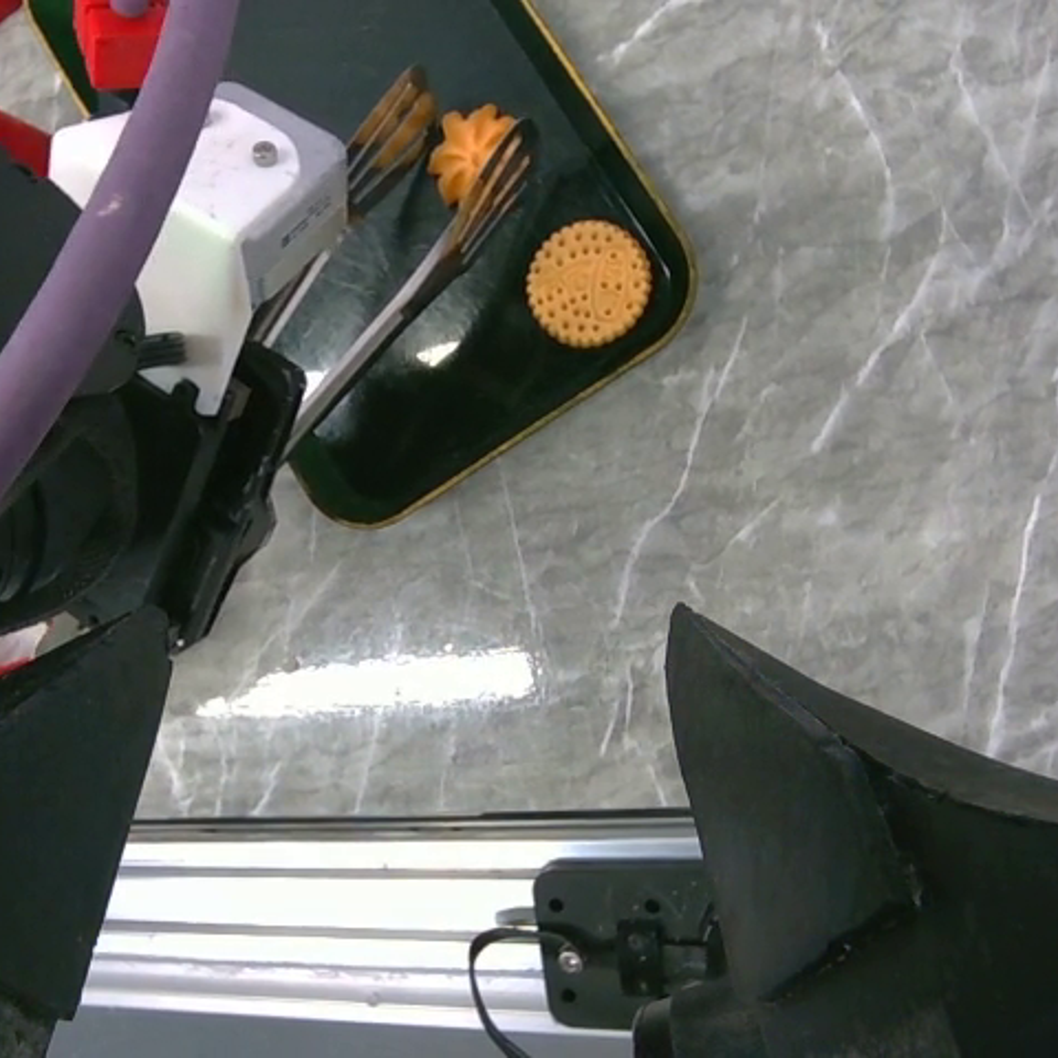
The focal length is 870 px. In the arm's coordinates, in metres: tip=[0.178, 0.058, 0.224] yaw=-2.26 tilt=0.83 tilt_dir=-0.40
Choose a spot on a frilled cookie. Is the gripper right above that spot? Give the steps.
Frilled cookie: pixel (477, 150)
Going straight down, the gripper lands at: (595, 523)
Offset right in the image: about -0.044 m
Offset up in the image: about 0.148 m
Image right, in the arm's axes = (cos(yaw), sin(yaw)) = (cos(-2.26), sin(-2.26)) = (-0.636, -0.772)
Image up, in the arm's axes = (-sin(yaw), cos(yaw)) = (0.772, -0.636)
Move = offset right * image right + offset up * image up = -0.044 * (-0.636, -0.772) + 0.148 * (0.772, -0.636) = (0.142, -0.060) m
Target = tip + move = (0.178, 0.058) + (0.142, -0.060) = (0.320, -0.002) m
Length of the move = sqrt(0.142^2 + (-0.060)^2) = 0.154 m
Lined up (within 0.02 m)? 0.154 >= 0.02, so no
